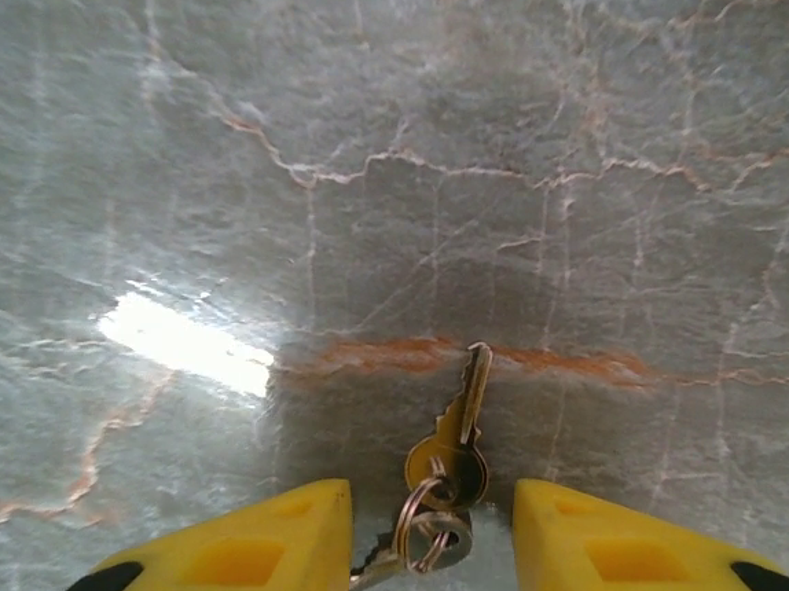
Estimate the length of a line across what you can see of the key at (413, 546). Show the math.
Actual size ≈ 2.0 cm
Opposite edges: (365, 561), (470, 529)
Size in the image = √((470 - 365)² + (561 - 529)²) = 110 px
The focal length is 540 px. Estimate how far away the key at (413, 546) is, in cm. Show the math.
Depth = focal length × actual size / size in the image = 540 × 2.0 / 110 = 9.8 cm
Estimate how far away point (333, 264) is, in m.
0.084
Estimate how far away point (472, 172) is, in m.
0.080
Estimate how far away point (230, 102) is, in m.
0.078
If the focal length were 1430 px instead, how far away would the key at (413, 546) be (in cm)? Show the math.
Depth = focal length × actual size / size in the image = 1430 × 2.0 / 110 = 26.0 cm
